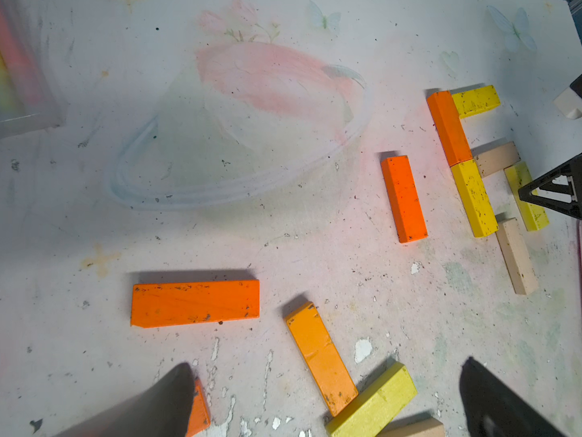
Question: Looking at the gripper, is the orange bar at (166, 304) off to its left or its right?
Answer: left

Question: i need the depth for the orange bar at (166, 304)
Answer: 7.9 inches

